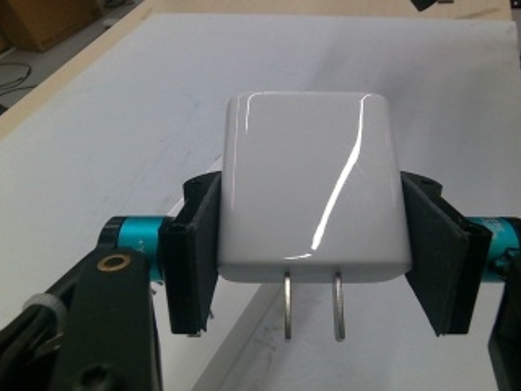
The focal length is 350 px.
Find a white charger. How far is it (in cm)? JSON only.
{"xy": [313, 215], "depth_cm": 8.9}
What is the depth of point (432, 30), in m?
0.408
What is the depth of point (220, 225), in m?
0.093
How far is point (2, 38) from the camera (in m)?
2.290
